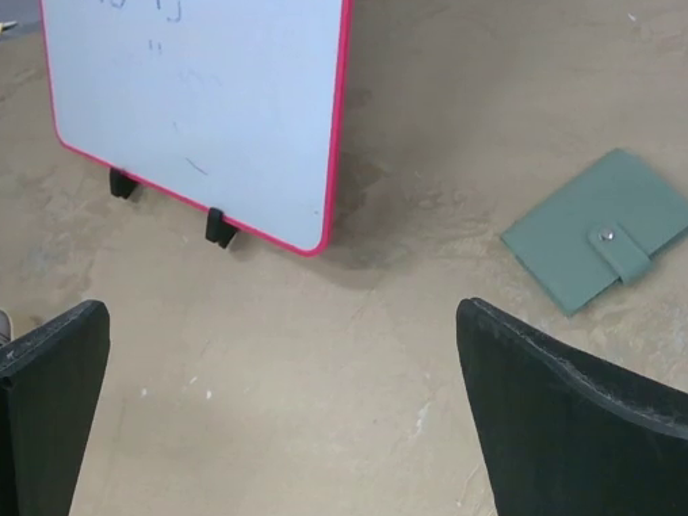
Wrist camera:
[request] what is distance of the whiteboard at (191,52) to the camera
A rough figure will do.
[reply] Approx. 48 cm.
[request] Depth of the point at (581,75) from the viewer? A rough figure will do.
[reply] Approx. 48 cm.
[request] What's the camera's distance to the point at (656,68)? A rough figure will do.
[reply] Approx. 47 cm.
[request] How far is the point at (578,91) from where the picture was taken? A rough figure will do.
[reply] Approx. 48 cm.
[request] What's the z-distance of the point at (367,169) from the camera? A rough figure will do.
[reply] Approx. 52 cm.
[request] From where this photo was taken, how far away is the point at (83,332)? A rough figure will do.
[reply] Approx. 12 cm.
